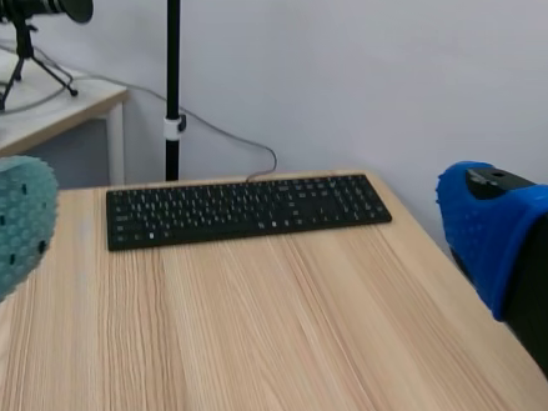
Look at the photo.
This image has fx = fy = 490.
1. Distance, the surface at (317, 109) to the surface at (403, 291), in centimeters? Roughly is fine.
37 cm
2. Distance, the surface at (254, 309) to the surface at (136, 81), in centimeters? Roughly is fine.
61 cm
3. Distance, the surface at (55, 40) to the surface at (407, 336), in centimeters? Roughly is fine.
91 cm
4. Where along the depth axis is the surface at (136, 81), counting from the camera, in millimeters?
994 mm
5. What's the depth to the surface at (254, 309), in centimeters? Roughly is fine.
59 cm
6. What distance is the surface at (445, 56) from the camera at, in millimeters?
725 mm
